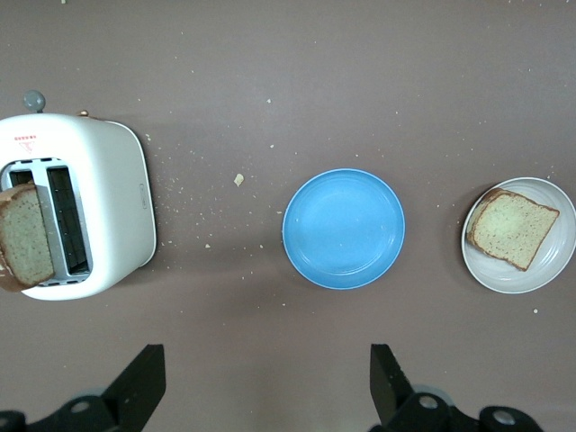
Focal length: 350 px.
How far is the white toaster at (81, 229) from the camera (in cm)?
41.0
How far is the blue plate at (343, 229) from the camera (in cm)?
57.1
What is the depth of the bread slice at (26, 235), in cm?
39.0
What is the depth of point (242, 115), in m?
0.550
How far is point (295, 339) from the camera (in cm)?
61.6
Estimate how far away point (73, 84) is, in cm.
53.2
